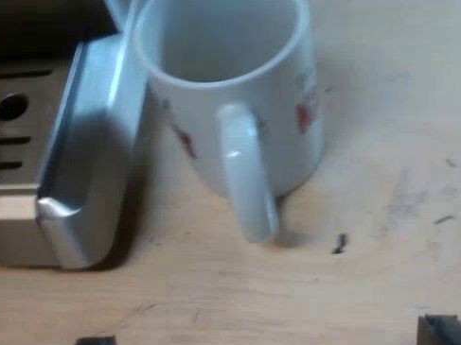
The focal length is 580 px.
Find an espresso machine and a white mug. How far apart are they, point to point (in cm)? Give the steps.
Espresso machine: pixel (45, 76), depth: about 32.2 cm
White mug: pixel (231, 63), depth: about 31.9 cm
Difference in the image plane: about 10.3 cm
Depth difference = 32.2 - 31.9 = 0.3 cm
Total distance = sqrt(difference in the image plane^2 + depth difference^2) = sqrt(10.3^2 + 0.3^2) = 10.3 cm
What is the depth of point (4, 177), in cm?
28.7
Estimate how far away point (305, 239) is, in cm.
31.0
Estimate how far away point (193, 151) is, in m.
0.30
